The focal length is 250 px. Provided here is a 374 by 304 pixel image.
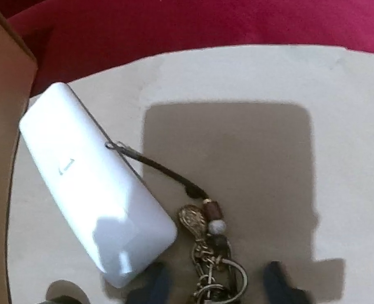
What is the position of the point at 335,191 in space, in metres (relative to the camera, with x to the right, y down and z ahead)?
(0.078, 0.018, 0.116)

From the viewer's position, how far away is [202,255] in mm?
115

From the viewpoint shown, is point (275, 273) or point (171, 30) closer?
point (275, 273)

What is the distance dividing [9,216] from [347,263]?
0.219m

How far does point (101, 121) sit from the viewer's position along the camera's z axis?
150mm

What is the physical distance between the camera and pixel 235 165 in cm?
12.8

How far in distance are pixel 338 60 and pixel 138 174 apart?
13.9cm

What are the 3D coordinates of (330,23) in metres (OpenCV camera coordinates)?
(0.107, -0.109, 0.160)

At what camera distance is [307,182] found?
0.393ft

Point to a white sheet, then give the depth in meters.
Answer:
(346,164), 0.119 meters

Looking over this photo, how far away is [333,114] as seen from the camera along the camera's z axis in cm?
12.7

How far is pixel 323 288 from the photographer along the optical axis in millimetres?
102

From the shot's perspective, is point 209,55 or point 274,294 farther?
point 209,55

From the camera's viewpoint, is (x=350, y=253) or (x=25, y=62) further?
(x=25, y=62)

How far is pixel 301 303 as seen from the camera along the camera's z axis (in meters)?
0.070

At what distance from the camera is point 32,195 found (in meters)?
0.147

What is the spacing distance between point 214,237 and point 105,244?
53mm

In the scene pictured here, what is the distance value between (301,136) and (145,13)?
0.158m

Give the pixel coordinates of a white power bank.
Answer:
(95, 181)
